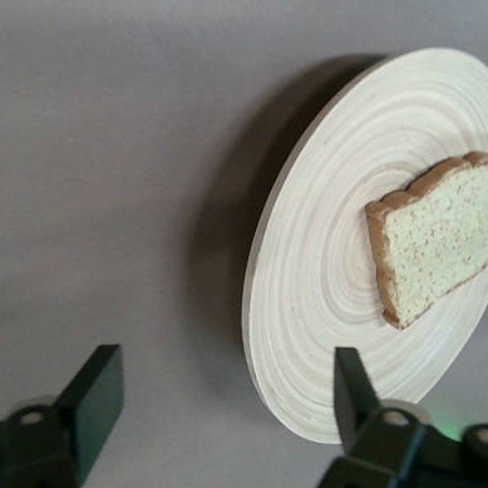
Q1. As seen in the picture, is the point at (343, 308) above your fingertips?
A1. Yes

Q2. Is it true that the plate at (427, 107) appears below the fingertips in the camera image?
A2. No

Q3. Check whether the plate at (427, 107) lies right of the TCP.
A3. Yes

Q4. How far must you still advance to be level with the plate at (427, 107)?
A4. 0.198 metres

